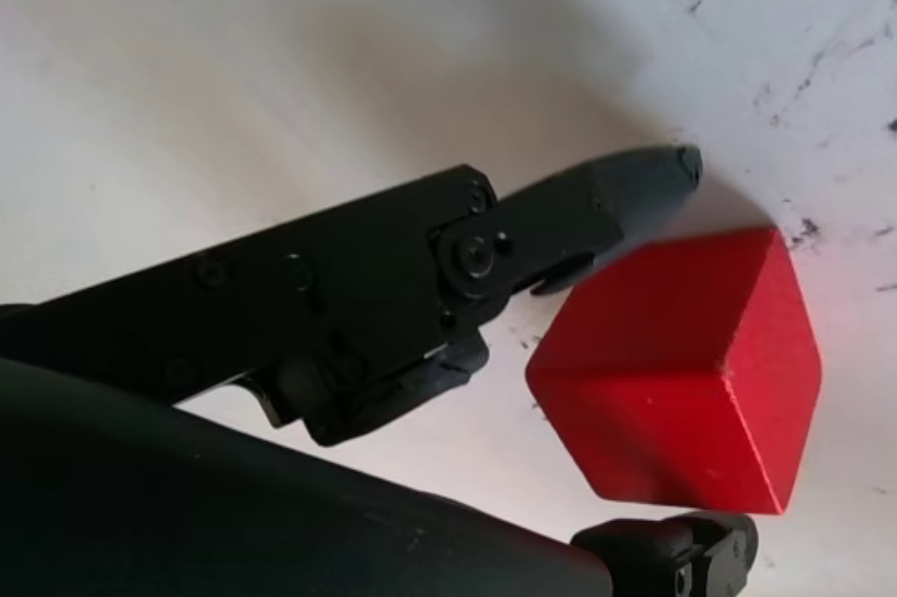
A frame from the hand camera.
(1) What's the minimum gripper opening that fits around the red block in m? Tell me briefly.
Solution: To grasp the red block, the gripper must open about 0.070 m.
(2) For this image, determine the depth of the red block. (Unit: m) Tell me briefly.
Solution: The red block sits 0.138 m from the camera.
